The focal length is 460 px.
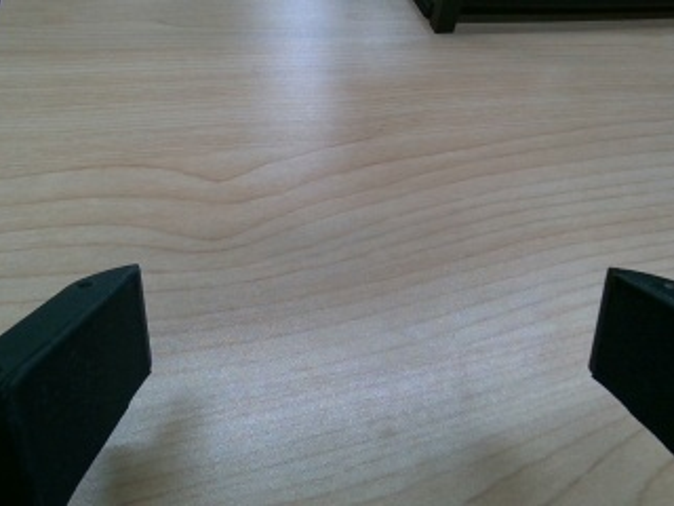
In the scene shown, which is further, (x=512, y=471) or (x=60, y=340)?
(x=512, y=471)

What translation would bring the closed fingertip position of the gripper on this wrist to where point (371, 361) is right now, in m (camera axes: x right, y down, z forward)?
(0.002, 0.020, 0.005)

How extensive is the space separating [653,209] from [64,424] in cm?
18.4

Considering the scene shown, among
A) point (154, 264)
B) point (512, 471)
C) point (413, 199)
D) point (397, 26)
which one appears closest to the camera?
point (512, 471)

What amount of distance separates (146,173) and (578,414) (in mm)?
145

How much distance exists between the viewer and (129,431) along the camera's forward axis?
4.03 inches

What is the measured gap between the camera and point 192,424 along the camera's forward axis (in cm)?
10.5

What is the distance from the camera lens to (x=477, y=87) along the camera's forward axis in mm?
198

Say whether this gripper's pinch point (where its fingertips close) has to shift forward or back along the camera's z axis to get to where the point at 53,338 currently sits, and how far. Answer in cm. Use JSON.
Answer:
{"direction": "back", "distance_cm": 5.1}

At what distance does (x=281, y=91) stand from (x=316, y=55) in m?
0.032

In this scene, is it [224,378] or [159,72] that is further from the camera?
[159,72]

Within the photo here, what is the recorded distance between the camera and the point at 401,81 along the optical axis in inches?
7.74

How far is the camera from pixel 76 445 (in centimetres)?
6.7

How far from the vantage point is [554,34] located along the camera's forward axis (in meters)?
0.234

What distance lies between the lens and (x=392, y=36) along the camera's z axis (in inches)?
8.61

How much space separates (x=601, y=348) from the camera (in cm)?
8.8

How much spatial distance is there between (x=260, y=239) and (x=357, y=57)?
11.1 cm

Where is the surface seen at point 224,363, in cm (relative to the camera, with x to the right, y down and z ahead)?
(-2.8, 2.8, 11.4)

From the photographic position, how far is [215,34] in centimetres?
20.7

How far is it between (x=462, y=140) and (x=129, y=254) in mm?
125

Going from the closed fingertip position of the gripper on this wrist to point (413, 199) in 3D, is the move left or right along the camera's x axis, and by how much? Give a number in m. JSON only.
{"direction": "right", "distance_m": 0.019}

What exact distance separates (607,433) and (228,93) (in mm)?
168

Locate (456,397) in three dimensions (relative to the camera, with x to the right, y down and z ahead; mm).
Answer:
(30, 36, 114)

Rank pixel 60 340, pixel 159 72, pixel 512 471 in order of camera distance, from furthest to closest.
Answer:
pixel 159 72 → pixel 512 471 → pixel 60 340

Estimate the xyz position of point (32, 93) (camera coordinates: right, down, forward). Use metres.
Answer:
(-0.117, -0.061, 0.171)

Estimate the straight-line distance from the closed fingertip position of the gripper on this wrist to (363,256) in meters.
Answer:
0.026
